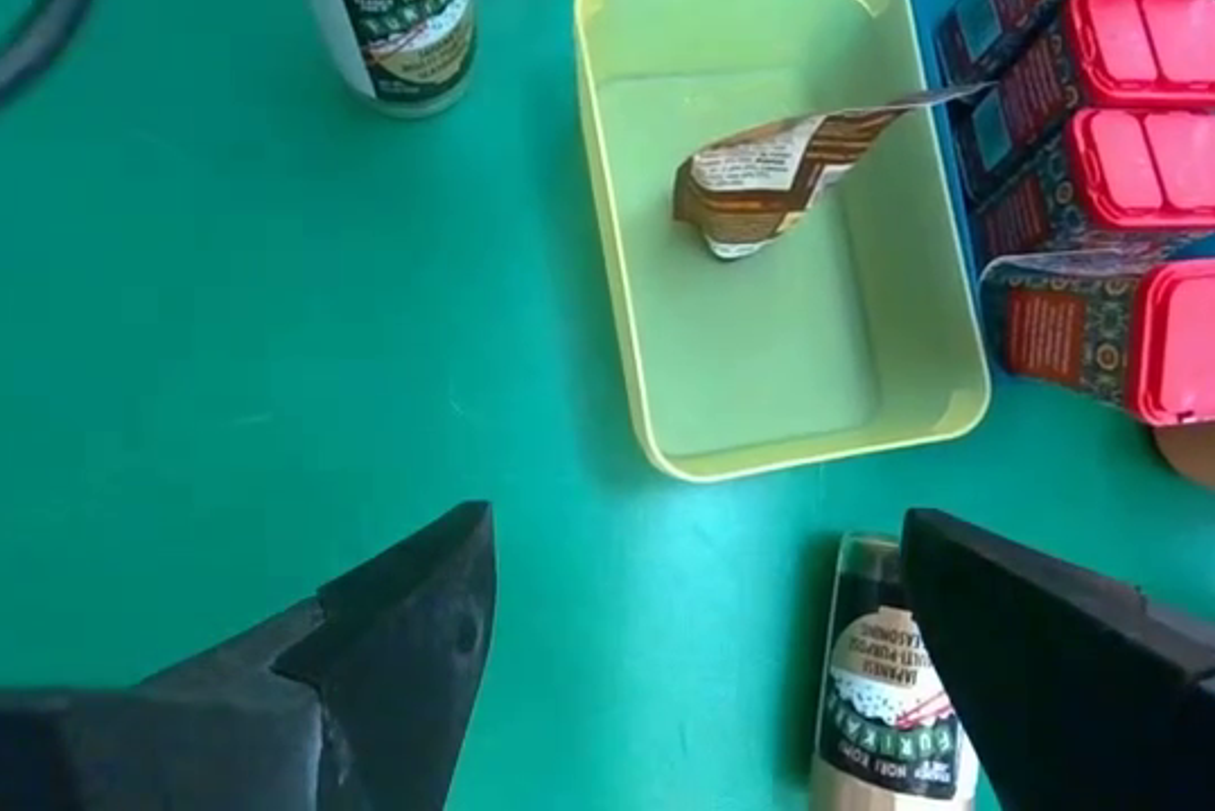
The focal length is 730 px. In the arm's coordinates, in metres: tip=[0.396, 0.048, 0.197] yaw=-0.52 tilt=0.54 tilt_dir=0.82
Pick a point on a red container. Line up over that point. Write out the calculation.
Red container: at (1186, 339)
Where the gripper would land: (597, 533)
Error right in the image ≈ 0.156 m
Error up in the image ≈ 0.055 m
Image right, in the arm's axes = (cos(yaw), sin(yaw)) = (cos(-0.52), sin(-0.52)) = (0.868, -0.497)
Image up, in the arm's axes = (-sin(yaw), cos(yaw)) = (0.497, 0.868)
Move = error right × image right + error up × image up = 0.156 × (0.868, -0.497) + 0.055 × (0.497, 0.868) = (0.163, -0.030) m
Goal = tip + move = (0.396, 0.048) + (0.163, -0.030) = (0.559, 0.018) m
Distance to move = √(0.163² + (-0.030)²) = 0.166 m
Lined up before moving (within 0.02 m)? 0.166 ≥ 0.02, so no
